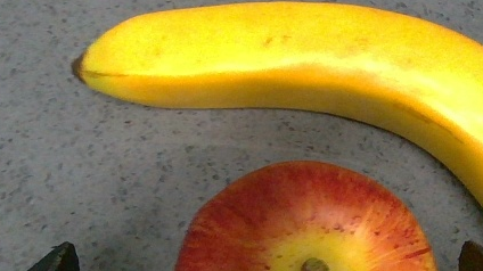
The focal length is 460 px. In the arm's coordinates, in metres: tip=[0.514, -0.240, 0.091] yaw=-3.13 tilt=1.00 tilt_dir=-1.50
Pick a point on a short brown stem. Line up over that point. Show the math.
Short brown stem: pixel (314, 270)
Going straight down, the gripper lands at: (259, 250)
Error right in the image ≈ 0.012 m
Error up in the image ≈ -0.005 m
Image right, in the arm's axes = (cos(yaw), sin(yaw)) = (cos(-3.13), sin(-3.13)) = (-1.000, -0.012)
Image up, in the arm's axes = (-sin(yaw), cos(yaw)) = (0.012, -1.000)
Move = error right × image right + error up × image up = 0.012 × (-1.000, -0.012) + (-0.005) × (0.012, -1.000) = (-0.012, 0.005) m
Target = tip + move = (0.514, -0.240) + (-0.012, 0.005) = (0.502, -0.235) m
Distance to move = √((-0.012)² + 0.005²) = 0.013 m
Already lined up (within 0.02 m)? 0.013 < 0.02, so yes
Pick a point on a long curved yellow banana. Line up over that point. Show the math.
Long curved yellow banana: pixel (403, 74)
Going straight down, the gripper lands at: (259, 250)
Error right in the image ≈ 0.050 m
Error up in the image ≈ 0.064 m
Image right, in the arm's axes = (cos(yaw), sin(yaw)) = (cos(-3.13), sin(-3.13)) = (-1.000, -0.012)
Image up, in the arm's axes = (-sin(yaw), cos(yaw)) = (0.012, -1.000)
Move = error right × image right + error up × image up = 0.050 × (-1.000, -0.012) + 0.064 × (0.012, -1.000) = (-0.049, -0.065) m
Target = tip + move = (0.514, -0.240) + (-0.049, -0.065) = (0.465, -0.305) m
Distance to move = √((-0.049)² + (-0.065)²) = 0.081 m
Already lined up (within 0.02 m)? 0.081 ≥ 0.02, so no
